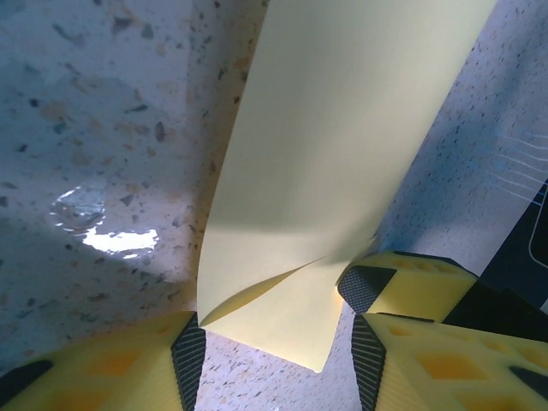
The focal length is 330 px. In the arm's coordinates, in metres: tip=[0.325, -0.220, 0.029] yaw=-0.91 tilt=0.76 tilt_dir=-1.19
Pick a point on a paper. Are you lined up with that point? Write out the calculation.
Paper: at (351, 79)
Spot straight below the gripper: (240, 289)
Offset right in the image ~ 0.042 m
Offset up in the image ~ 0.055 m
Image right, in the arm's axes = (cos(yaw), sin(yaw)) = (cos(-0.91), sin(-0.91)) = (0.614, -0.790)
Image up, in the arm's axes = (-sin(yaw), cos(yaw)) = (0.790, 0.614)
Move = offset right * image right + offset up * image up = 0.042 * (0.614, -0.790) + 0.055 * (0.790, 0.614) = (0.069, 0.001) m
New position = tip + move = (0.325, -0.220) + (0.069, 0.001) = (0.394, -0.219) m
Distance to move = sqrt(0.069**2 + 0.001**2) = 0.069 m
Lined up (within 0.02 m)? 0.069 >= 0.02, so no
